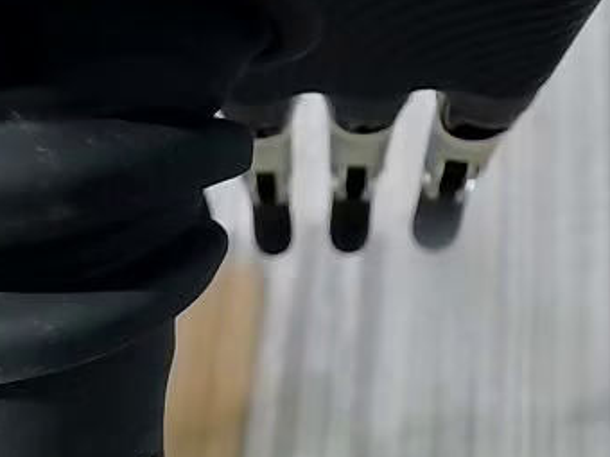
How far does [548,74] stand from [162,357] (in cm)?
8.2

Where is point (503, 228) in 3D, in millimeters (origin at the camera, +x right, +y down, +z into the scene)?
(219, 2, 615)

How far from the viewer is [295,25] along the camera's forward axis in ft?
0.222

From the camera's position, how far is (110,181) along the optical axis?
5.2cm

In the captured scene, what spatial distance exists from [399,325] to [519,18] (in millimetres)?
573

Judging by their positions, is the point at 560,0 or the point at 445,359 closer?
the point at 560,0

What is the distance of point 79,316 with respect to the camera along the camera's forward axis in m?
0.053

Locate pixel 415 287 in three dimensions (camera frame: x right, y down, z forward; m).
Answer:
(0.130, 0.070, 0.638)

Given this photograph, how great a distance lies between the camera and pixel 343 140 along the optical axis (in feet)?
0.464

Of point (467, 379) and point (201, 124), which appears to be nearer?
point (201, 124)

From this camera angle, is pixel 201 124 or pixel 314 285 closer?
pixel 201 124

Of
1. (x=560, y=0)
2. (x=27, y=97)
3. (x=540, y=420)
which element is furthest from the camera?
(x=540, y=420)

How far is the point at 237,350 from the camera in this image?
2.402 feet

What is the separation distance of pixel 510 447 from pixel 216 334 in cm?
40.5

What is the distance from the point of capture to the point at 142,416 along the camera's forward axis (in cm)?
6.6

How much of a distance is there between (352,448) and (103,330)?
619 mm

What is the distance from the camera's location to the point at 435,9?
0.267 feet

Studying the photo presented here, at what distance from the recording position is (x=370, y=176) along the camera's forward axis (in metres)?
0.158

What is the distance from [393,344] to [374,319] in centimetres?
3.9

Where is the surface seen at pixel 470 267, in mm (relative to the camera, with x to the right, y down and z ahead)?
(186, 46, 617)

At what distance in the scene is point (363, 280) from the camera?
67.1 cm

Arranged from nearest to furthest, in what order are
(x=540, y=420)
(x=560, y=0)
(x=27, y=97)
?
1. (x=27, y=97)
2. (x=560, y=0)
3. (x=540, y=420)
